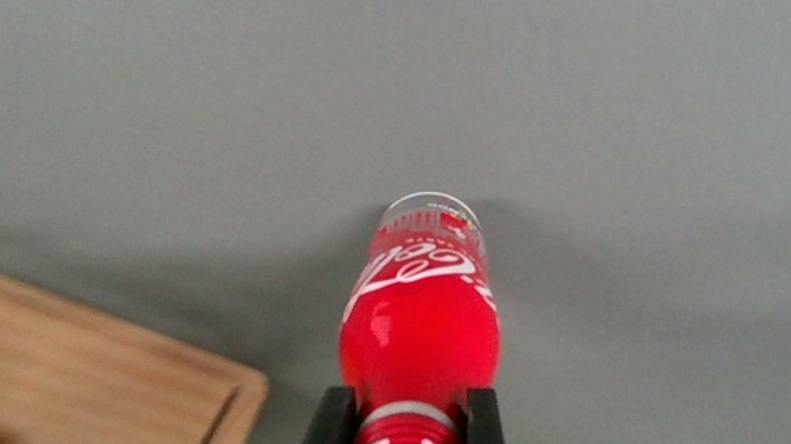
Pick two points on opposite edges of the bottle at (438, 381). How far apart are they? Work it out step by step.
True span ≈ 4.0 cm
Edge pixels: (345, 381), (490, 381)
Span in pixels = 490 − 345 = 145 px
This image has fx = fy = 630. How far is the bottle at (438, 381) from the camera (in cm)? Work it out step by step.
Distance from the camera = focal length × true span / span in pixels = 630 × 4.0 / 145 = 17.4 cm
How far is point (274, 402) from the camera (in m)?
0.385
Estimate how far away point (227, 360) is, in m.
0.369
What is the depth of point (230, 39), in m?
0.328
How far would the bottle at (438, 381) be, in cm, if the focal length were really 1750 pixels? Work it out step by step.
Distance from the camera = focal length × true span / span in pixels = 1750 × 4.0 / 145 = 48.3 cm
